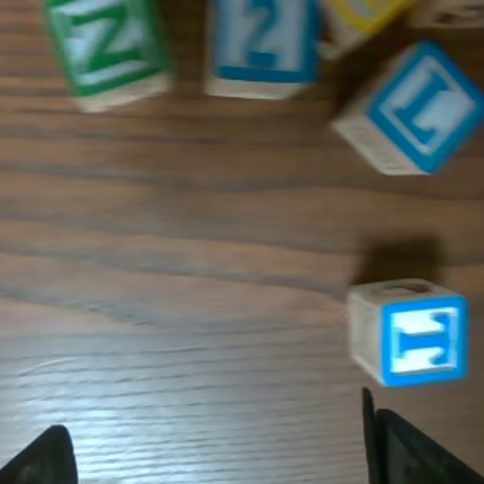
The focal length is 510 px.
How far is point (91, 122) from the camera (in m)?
0.179
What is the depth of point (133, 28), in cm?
14.6
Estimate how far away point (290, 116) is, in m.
0.184
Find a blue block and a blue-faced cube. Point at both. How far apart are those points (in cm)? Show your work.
Blue block: pixel (425, 323), depth ≈ 17.1 cm
Blue-faced cube: pixel (411, 119), depth ≈ 15.8 cm
Difference across the image ≈ 6.6 cm
Depth difference = 17.1 - 15.8 = 1.3 cm
Distance = sqrt(difference across the image^2 + depth difference^2) = sqrt(6.6^2 + 1.3^2) = 6.7 cm
